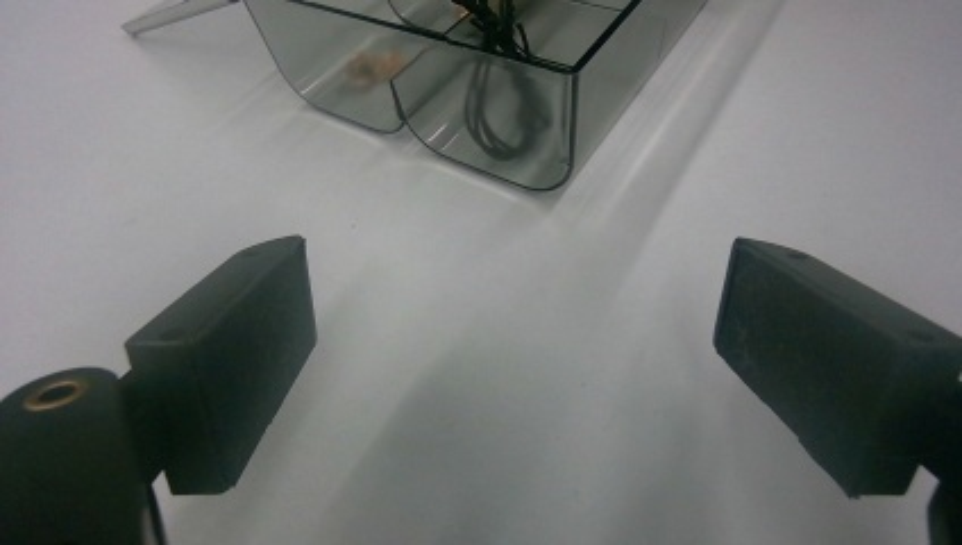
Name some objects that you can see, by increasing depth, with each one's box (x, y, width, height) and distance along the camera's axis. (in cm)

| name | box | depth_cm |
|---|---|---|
| clear plastic bin | [245, 0, 461, 191] | 12.5 |
| black cable | [452, 0, 97, 161] | 16.2 |

